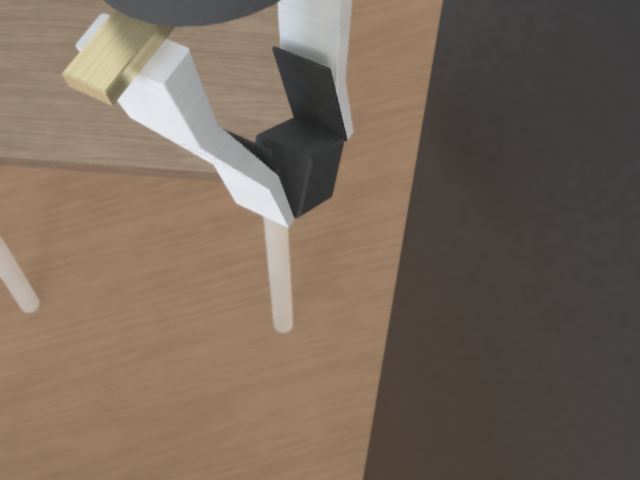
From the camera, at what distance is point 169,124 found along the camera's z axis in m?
0.270

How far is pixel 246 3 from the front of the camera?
236 millimetres

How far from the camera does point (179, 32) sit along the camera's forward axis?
115.1cm

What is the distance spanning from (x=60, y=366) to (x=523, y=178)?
4.203 ft

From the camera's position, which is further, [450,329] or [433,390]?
[433,390]

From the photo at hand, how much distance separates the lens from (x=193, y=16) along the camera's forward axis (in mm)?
238

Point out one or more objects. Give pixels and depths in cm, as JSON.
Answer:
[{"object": "block", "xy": [304, 161], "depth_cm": 34.4}]

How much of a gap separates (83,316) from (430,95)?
123.6cm

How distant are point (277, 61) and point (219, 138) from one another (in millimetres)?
69

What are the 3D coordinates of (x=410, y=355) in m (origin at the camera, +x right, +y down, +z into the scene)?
(0.042, 0.053, 0.463)

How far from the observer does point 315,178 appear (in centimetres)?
35.2

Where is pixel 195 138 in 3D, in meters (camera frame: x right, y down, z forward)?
(-0.034, -0.027, 0.270)

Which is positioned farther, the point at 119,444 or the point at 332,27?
the point at 119,444

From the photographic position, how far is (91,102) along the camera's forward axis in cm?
110.6

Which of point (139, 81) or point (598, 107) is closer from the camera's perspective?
point (598, 107)

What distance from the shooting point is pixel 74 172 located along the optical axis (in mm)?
1601

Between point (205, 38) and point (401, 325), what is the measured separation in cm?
75.2

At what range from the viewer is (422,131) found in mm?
343
